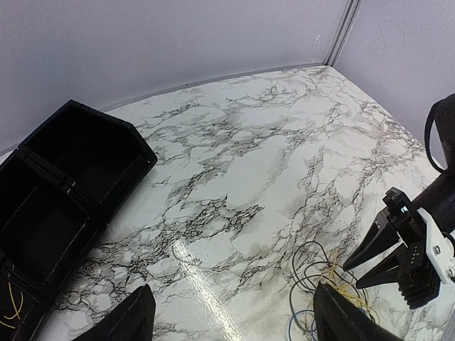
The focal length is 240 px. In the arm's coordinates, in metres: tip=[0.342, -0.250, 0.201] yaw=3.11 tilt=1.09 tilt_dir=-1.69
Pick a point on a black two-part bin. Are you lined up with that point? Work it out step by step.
Black two-part bin: at (64, 192)
Going straight down, the gripper lands at: (207, 320)
Error right in the picture ≈ -0.177 m
Error up in the picture ≈ 0.110 m
Picture right, in the arm's axes = (cos(yaw), sin(yaw)) = (cos(3.11), sin(3.11)) = (-1.000, 0.032)
Picture up, in the arm's axes = (-sin(yaw), cos(yaw)) = (-0.032, -1.000)
Move = error right × picture right + error up × picture up = -0.177 × (-1.000, 0.032) + 0.110 × (-0.032, -1.000) = (0.173, -0.116) m
New position = tip + move = (0.342, -0.250) + (0.173, -0.116) = (0.515, -0.366) m
Distance to move = √(0.173² + (-0.116)²) = 0.208 m
Lined up (within 0.02 m)? 0.208 ≥ 0.02, so no
